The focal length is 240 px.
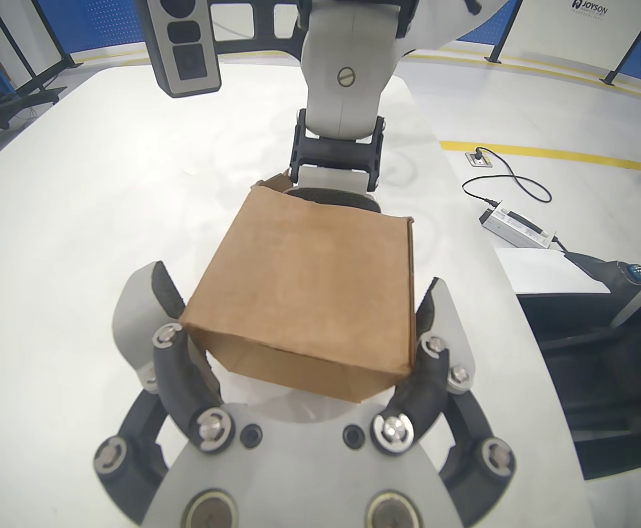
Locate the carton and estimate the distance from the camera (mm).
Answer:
[309, 280], 94 mm

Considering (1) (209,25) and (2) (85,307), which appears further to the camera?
(2) (85,307)

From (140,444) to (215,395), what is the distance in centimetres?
2.4

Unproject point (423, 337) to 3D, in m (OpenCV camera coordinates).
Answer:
(0.042, 0.025, 0.085)

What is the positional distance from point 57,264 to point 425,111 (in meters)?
2.05

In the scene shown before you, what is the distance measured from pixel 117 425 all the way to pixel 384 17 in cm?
24.5

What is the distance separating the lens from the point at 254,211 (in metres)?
0.12

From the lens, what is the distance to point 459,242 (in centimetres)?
22.0

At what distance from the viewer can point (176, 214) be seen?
223mm

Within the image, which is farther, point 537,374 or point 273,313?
point 537,374

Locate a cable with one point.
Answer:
[514, 176]

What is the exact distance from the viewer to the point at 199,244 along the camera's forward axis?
205 millimetres

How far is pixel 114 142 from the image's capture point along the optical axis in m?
0.29

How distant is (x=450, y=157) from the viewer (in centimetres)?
129.4

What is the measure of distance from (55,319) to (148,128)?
0.876ft

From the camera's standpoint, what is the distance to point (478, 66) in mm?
2104

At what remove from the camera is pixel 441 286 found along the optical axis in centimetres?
11.0

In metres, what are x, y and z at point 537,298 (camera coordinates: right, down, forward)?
(0.461, 0.061, 0.453)

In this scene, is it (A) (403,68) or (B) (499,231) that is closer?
(B) (499,231)
